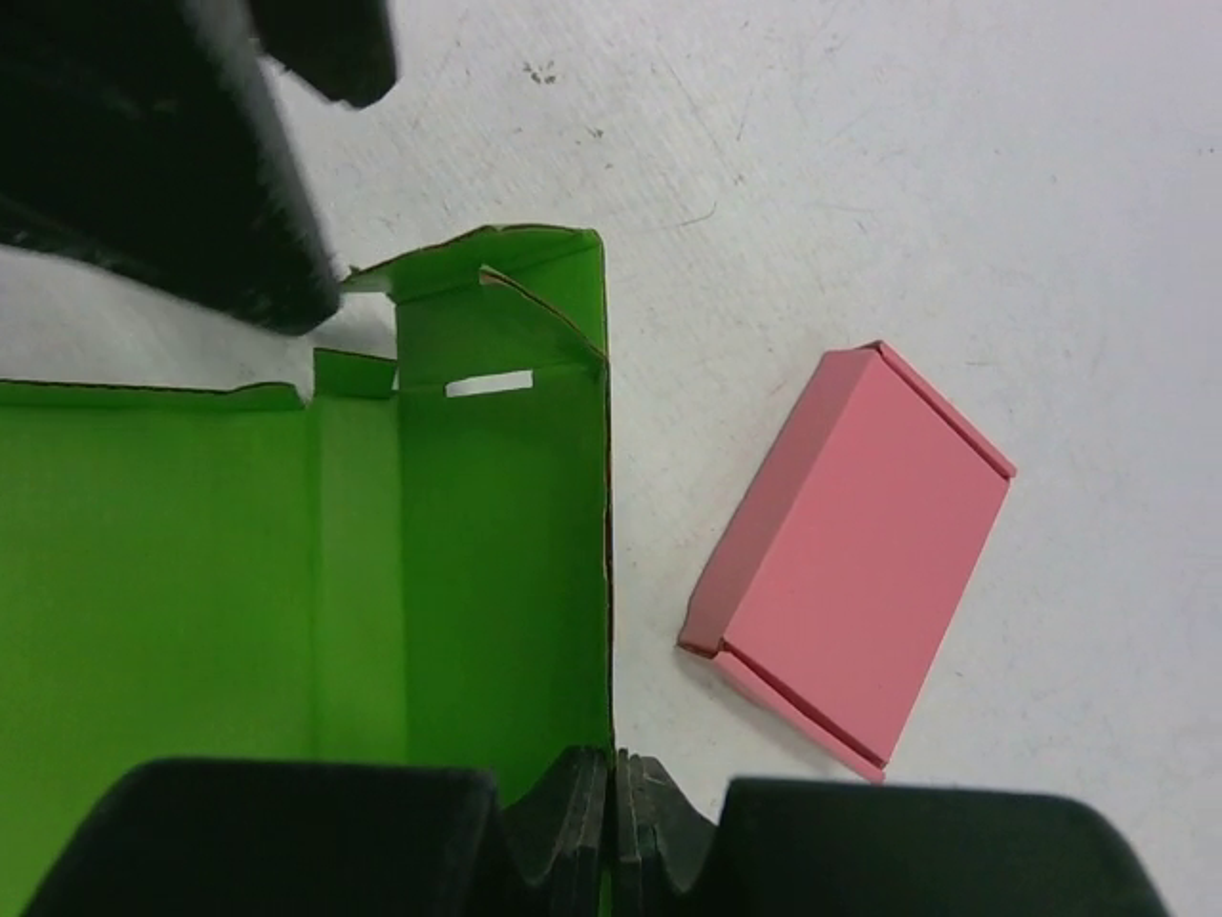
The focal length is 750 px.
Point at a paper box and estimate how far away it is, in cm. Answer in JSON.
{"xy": [358, 574], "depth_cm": 18.7}
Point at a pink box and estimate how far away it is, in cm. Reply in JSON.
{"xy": [833, 581], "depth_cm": 23.3}
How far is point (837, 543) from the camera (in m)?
0.234
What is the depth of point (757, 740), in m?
0.264
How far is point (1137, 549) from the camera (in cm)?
36.0
